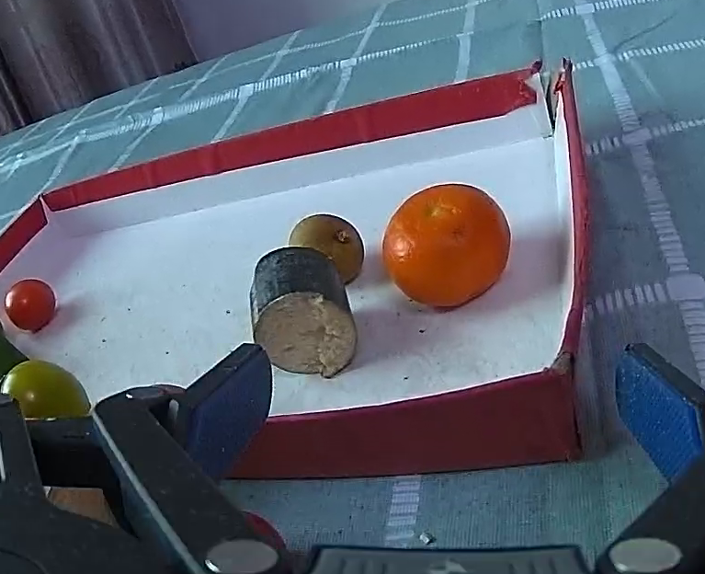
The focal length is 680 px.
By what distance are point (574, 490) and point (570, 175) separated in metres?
0.108

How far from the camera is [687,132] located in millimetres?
271

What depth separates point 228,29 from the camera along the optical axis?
4.433 feet

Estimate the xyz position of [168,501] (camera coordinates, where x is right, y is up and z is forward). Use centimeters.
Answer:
(-2.0, -2.4, 7.1)

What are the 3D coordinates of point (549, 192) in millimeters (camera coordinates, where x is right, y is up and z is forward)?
(80, 38, 270)

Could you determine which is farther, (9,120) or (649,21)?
(9,120)

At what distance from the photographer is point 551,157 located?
0.951 ft

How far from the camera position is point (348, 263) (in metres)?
0.264

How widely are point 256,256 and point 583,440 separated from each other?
0.183m

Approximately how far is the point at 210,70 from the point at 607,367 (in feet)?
1.870

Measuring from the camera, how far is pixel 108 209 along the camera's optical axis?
1.295ft

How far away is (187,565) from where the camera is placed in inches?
2.43

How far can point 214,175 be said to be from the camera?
1.195 feet

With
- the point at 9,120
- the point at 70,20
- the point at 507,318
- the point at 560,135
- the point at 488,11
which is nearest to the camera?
the point at 507,318

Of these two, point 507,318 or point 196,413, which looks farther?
point 507,318

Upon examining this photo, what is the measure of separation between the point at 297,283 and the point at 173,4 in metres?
1.341

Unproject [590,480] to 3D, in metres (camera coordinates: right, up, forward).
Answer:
(0.059, -0.051, 0.165)

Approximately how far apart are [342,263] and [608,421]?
12.2 centimetres

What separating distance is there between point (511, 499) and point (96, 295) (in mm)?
245

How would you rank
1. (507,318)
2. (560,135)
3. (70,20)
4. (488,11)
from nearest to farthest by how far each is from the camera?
(507,318)
(560,135)
(488,11)
(70,20)

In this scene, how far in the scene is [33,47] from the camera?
105.6 cm

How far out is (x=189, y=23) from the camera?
4.541 ft

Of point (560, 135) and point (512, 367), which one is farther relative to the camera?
point (560, 135)
